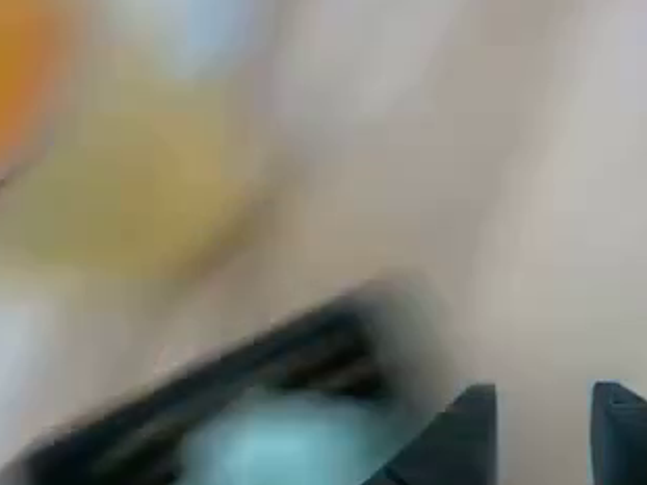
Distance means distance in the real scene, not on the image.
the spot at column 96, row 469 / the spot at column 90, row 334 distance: 0.067 metres
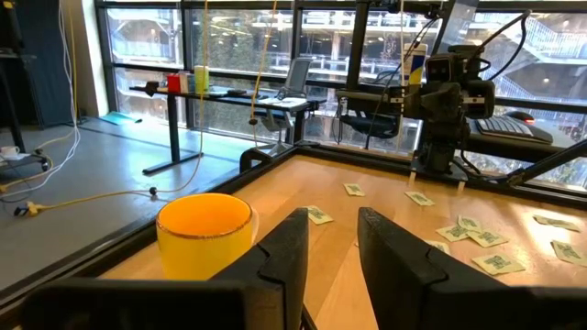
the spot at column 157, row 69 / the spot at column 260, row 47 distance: 1.411 metres
